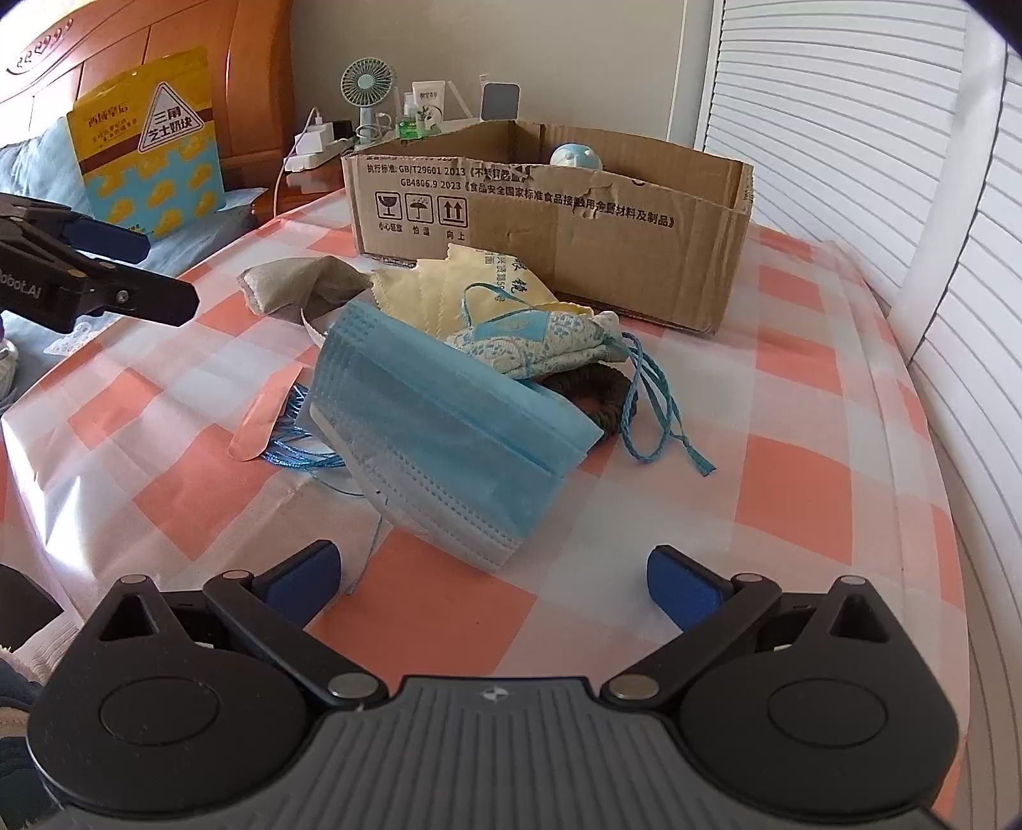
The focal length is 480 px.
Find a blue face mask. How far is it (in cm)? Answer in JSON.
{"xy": [446, 428], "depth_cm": 13.5}
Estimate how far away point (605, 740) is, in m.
0.050
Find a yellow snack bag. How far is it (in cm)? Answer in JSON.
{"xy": [150, 147], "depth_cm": 48.5}
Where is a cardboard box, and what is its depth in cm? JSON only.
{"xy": [563, 205], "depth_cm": 22.6}
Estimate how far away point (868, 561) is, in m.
0.143
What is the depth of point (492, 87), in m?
0.642
